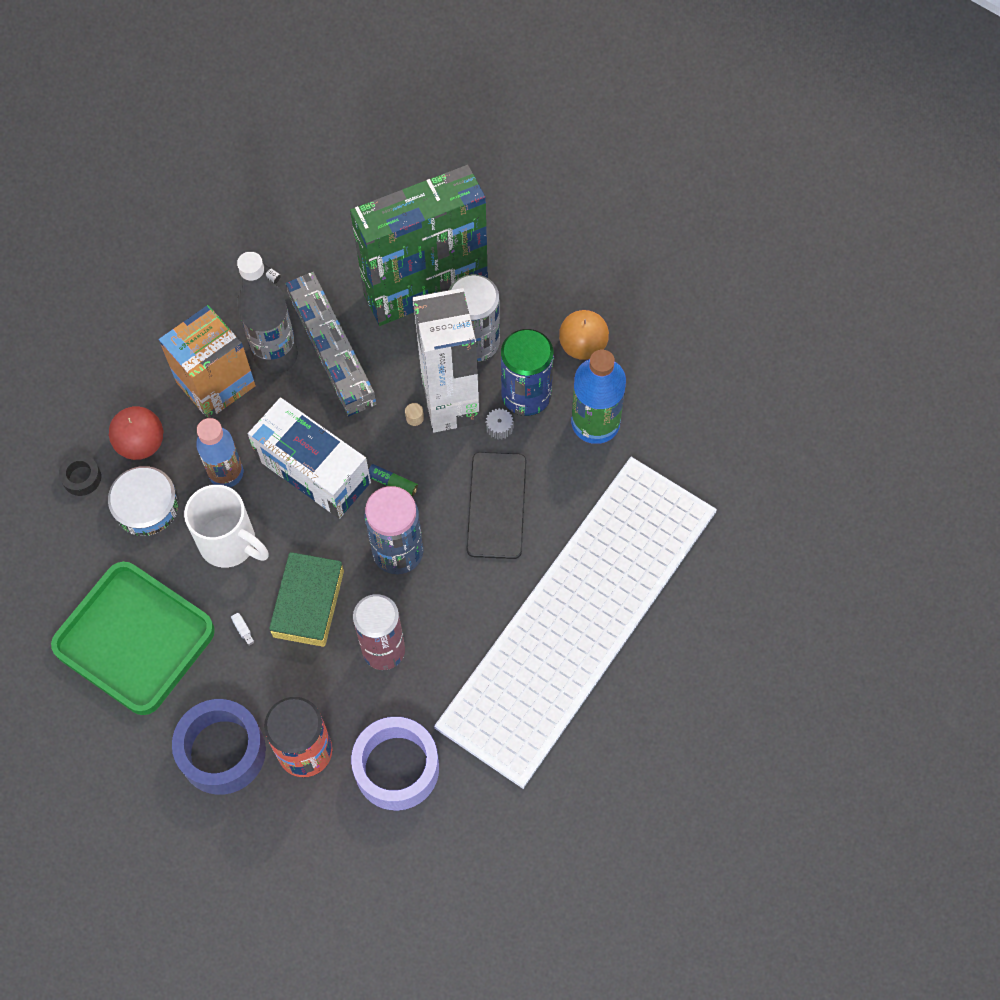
- Checking: how far is the battery near [392, 479] from my camera right now in feet?
- The camera is 6.8 ft from the battery near [392, 479].
- Measure how far the box near [447, 359] and point [689, 503] are from each other. I need it in feet.
- Roughly 1.2 ft.
- What distance separates the can near [143, 501] from the camera in feet?
- 6.8 ft, roughly.
- Judge whether the box near [447, 359] lies more than 2.7 ft away from the camera. Yes or no?
- yes
- Let me know the depth of point [592, 479]. I need it in feet.
- Somewhere near 6.9 ft.
- In this picture, how far from the camera is point [689, 503] in feet?
- 6.8 ft from the camera.
- Which object has the greater depth, point [202, 990] or point [371, 170]?
- I'd go with point [371, 170].
- distance from camera to point [609, 411] in feet?
- Its depth is about 6.7 ft.
